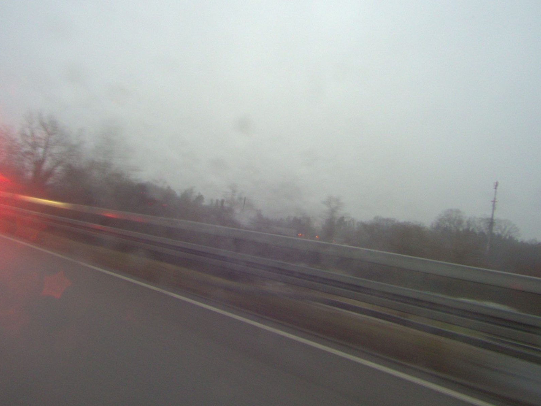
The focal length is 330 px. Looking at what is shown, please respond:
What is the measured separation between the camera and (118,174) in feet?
63.9

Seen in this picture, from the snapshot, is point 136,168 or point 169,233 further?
point 136,168

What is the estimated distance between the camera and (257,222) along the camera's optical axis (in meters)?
10.2

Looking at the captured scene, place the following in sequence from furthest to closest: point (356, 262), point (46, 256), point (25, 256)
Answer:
point (46, 256)
point (25, 256)
point (356, 262)

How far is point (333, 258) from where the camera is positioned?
526 centimetres

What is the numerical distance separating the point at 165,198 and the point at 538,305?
1306cm

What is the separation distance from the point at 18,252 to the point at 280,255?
21.6 ft

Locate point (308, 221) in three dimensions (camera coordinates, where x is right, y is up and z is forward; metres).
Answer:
(1.31, -0.64, 11.85)

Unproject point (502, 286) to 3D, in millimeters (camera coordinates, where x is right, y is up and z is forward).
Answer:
(2830, -989, 4225)

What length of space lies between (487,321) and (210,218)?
49.5 m

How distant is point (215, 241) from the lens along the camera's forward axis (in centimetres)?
992

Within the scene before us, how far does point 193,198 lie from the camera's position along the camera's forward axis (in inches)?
500

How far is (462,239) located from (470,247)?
5.22ft

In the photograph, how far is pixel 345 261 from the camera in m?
5.06

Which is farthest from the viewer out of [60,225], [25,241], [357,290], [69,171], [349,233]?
[357,290]

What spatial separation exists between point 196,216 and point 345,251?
22.1 ft

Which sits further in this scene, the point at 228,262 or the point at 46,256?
the point at 46,256

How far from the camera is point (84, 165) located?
1780cm

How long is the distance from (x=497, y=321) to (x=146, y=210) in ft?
172

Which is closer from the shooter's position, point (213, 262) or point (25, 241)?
point (213, 262)

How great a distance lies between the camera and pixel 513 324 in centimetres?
4455

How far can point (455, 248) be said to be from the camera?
29899 mm

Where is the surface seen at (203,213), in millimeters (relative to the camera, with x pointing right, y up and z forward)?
(-2252, -354, 10943)
